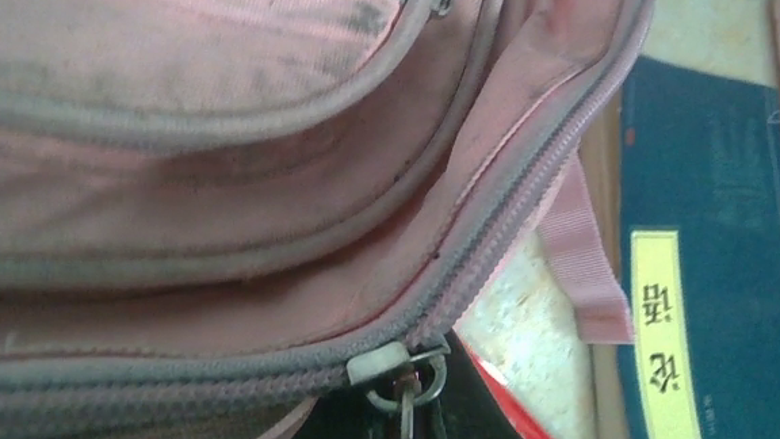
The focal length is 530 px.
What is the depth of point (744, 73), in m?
0.29
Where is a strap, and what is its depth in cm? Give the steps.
Location: (578, 263)
Opposite edges: (550, 265), (602, 248)
Size in the image = sqrt((602 - 550)^2 + (265 - 248)^2) = 55 px
True size ≈ 2.2 cm
Distance from the camera = focal length * true size / size in the image = 530 * 2.2 / 55 = 21.2 cm
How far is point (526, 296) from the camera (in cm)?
22.1
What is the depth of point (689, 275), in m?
0.24
